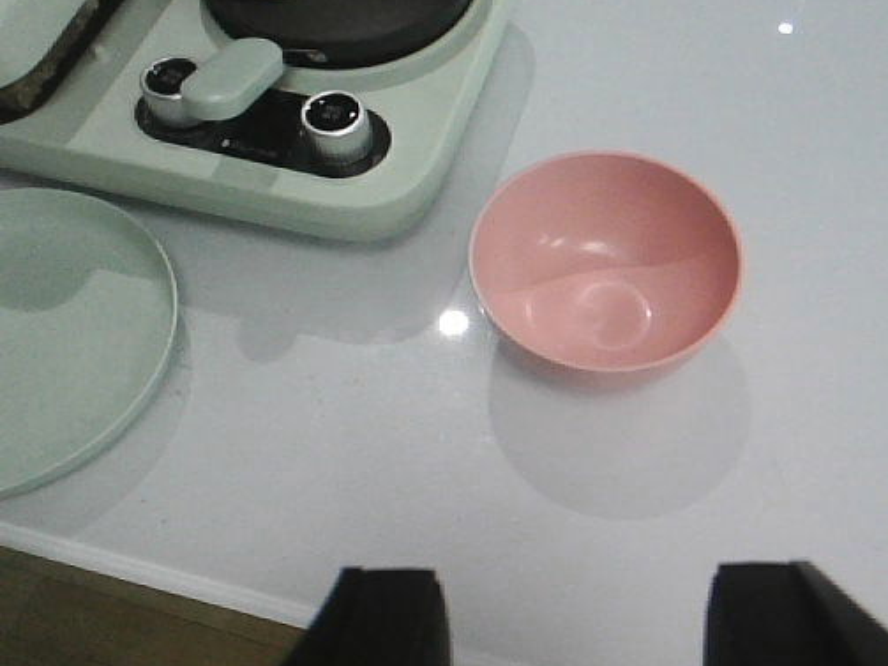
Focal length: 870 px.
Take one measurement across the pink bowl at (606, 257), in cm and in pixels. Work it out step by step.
Actual size ≈ 13.2 cm
Opposite edges: (470, 261), (740, 261)
Size in the image = 740 - 470 = 270 px
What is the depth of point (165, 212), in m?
0.494
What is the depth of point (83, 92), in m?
0.459
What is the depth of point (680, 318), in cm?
46.1
